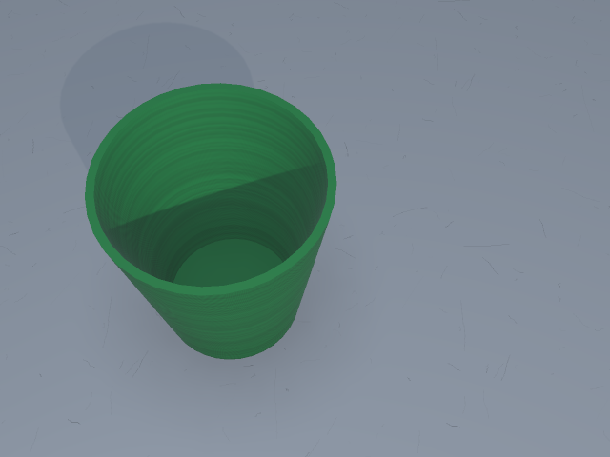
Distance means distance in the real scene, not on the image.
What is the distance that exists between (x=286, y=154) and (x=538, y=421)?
0.15 m

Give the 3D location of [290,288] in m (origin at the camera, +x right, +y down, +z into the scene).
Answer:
(-0.005, 0.021, 0.268)

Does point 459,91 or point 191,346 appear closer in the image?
point 191,346

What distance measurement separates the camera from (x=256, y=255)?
1.144ft

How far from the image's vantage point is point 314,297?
0.34m

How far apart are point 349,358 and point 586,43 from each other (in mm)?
223

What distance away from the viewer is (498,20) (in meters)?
0.42

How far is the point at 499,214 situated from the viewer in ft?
1.20

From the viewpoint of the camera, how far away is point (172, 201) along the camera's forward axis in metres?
0.32

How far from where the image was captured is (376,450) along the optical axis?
0.31 m

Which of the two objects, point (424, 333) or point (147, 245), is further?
point (424, 333)

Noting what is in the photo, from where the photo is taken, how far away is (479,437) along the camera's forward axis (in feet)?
1.03

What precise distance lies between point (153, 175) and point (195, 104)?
0.03m

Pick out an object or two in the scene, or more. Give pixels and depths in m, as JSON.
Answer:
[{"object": "cup", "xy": [214, 211], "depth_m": 0.336}]

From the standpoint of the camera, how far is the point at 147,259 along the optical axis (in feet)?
1.01

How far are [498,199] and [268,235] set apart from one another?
11.3 centimetres

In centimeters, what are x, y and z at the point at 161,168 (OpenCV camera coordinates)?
(-5.6, -2.3, 30.0)
